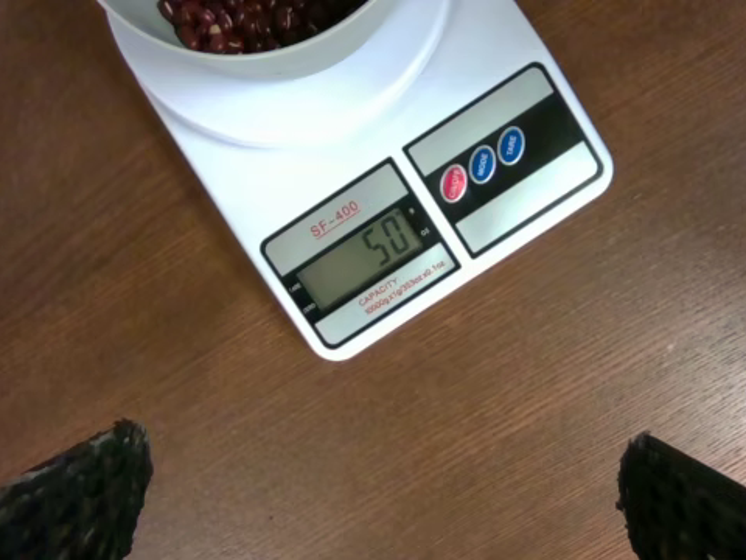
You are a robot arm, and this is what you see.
- I'd like the real length of the display, please. [centimeters] Format: JSON
- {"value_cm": 5.1}
